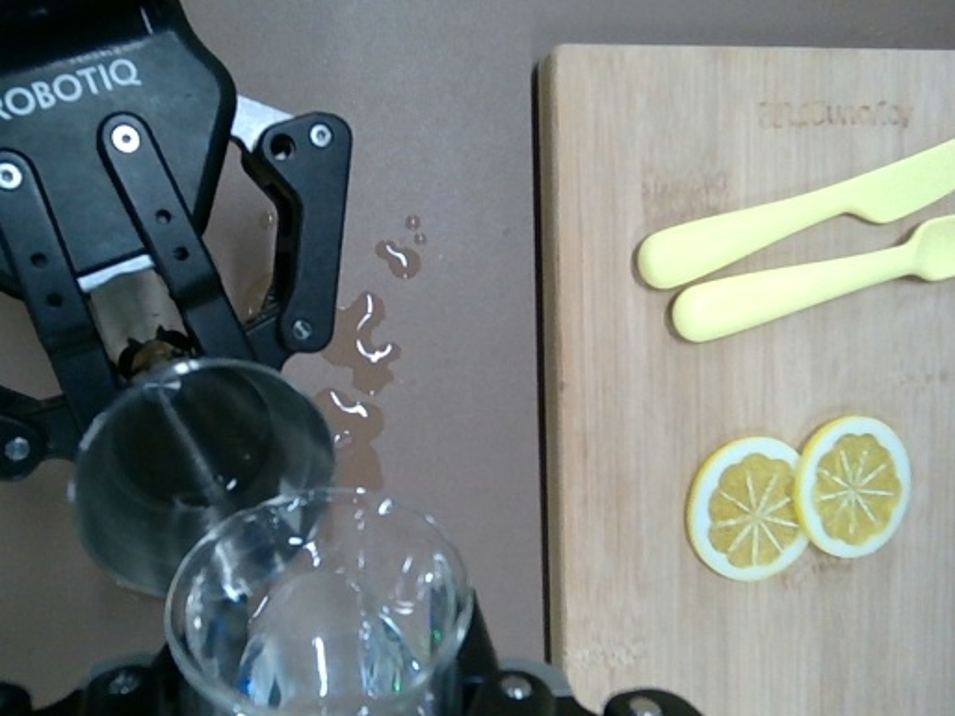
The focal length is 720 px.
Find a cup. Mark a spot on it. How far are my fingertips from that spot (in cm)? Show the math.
Where the fingertips would meet: at (343, 624), depth ≈ 16.4 cm
Cup: at (318, 614), depth ≈ 14.2 cm
Forward = object depth - fingertip depth = 14.2 - 16.4 = -2.2 cm
Right of the fingertips ≈ -0.3 cm
Down from the fingertips ≈ -1.0 cm
Total distance = √(forward² + right² + down²) = √((-2.2)² + (-0.3)² + (-1.0)²) = 2.4 cm
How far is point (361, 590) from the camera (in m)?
0.14
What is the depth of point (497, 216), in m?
0.28
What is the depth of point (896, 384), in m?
0.30
